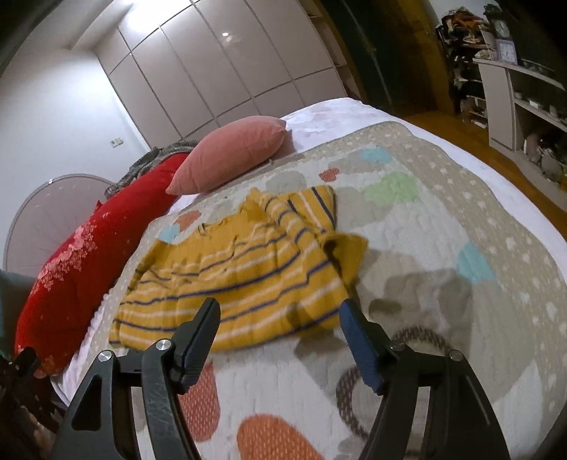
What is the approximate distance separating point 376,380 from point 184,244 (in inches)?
16.55

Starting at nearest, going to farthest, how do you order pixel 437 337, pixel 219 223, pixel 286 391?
pixel 437 337 < pixel 286 391 < pixel 219 223

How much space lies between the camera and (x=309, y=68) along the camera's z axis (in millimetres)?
1523

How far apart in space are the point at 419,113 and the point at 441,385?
2768 millimetres

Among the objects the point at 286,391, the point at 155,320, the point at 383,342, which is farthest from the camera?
the point at 155,320

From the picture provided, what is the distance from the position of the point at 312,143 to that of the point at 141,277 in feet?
1.911

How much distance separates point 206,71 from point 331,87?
4.033ft

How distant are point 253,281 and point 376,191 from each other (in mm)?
223

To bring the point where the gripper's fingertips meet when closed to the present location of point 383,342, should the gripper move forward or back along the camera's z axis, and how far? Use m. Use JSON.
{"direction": "back", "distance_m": 0.055}

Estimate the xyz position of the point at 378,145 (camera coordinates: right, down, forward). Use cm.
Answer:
(21.3, -21.4, 40.0)

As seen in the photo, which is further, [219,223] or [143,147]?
[143,147]

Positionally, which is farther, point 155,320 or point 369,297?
point 155,320

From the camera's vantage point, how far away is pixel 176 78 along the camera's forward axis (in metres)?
1.549

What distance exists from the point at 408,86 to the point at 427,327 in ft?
10.875

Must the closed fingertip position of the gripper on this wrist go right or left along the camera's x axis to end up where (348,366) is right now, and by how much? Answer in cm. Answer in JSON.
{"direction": "right", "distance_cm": 5.7}

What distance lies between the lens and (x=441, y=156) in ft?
0.921

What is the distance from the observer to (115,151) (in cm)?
158.4

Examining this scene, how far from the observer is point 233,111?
6.047 ft

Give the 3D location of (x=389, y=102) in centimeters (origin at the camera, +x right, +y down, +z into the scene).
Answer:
(155.0, -199.7, 229.4)

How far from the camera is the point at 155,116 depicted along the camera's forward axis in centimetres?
181.1

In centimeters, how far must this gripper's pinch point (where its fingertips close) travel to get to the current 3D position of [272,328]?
7.4

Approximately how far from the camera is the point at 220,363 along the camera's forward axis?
8.21 inches

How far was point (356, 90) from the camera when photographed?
2072mm

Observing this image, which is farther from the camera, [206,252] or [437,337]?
[206,252]

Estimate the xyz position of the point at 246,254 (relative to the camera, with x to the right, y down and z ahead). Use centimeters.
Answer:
(-4.0, 1.2, 26.2)

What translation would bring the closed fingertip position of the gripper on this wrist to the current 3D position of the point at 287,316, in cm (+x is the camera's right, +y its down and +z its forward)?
(0.6, 2.8, 5.9)

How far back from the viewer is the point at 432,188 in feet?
0.810
